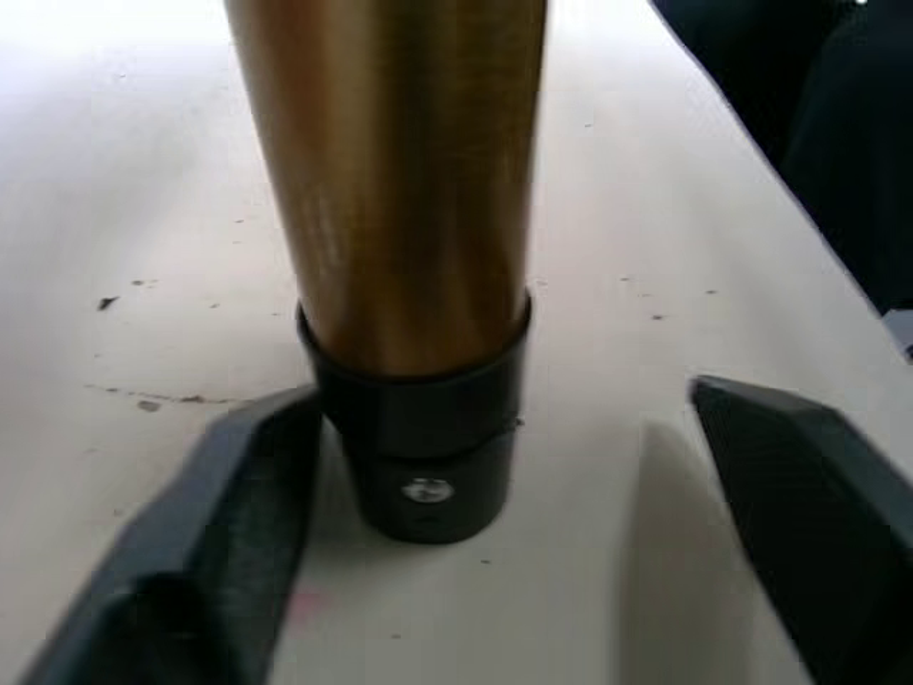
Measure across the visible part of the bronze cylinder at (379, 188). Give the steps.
Actual span ≈ 2.9 cm
Edge pixels: (274, 188), (528, 188)
Span in pixels = 528 - 274 = 254 px
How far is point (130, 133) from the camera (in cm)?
20.8
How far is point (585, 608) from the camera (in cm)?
8.9
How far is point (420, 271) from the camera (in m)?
0.06
